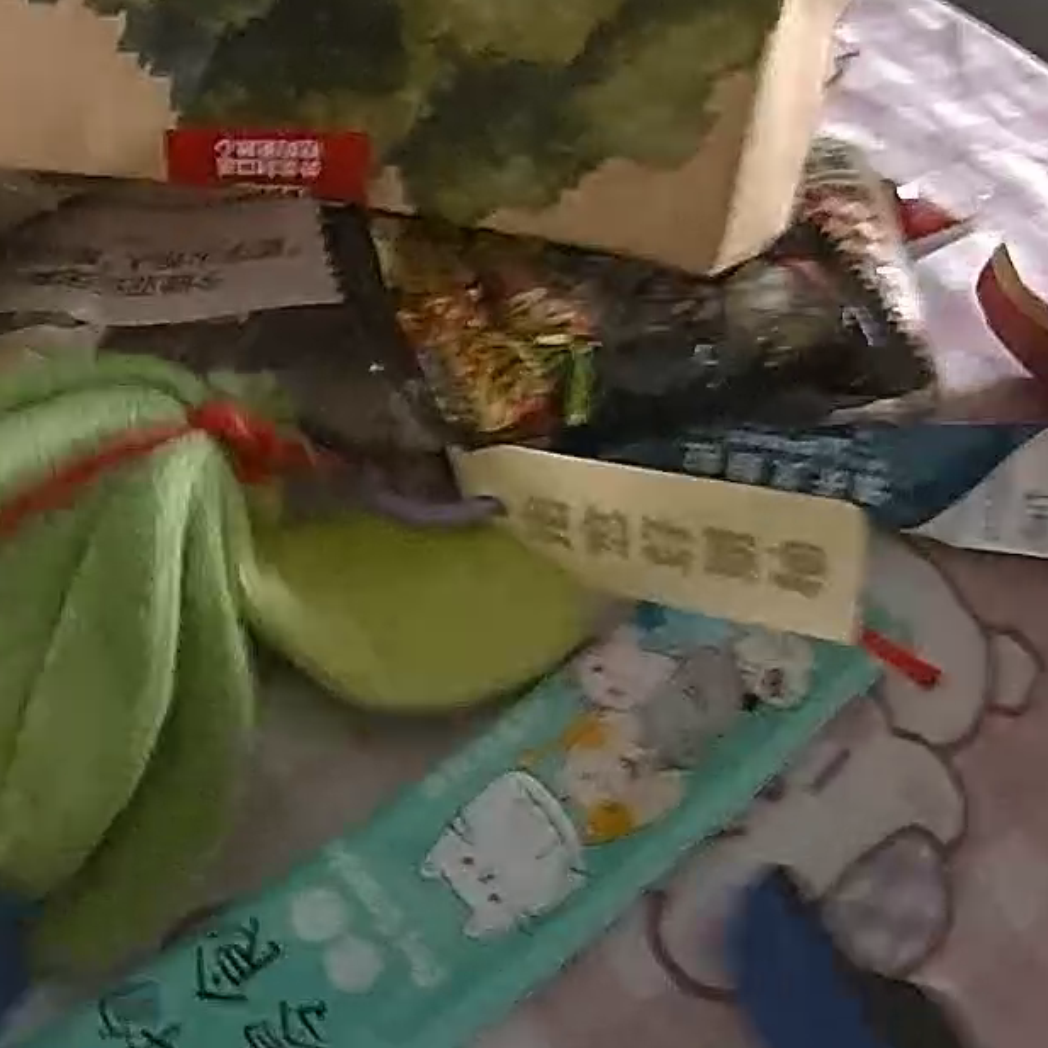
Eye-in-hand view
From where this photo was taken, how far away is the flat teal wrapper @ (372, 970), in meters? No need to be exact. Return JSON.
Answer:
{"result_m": 0.12}
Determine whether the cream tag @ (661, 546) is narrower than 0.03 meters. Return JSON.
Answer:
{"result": true}
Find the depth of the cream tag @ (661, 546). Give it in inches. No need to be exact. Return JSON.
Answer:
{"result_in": 5}
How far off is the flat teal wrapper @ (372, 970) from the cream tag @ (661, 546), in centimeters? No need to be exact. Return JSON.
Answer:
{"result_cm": 7}
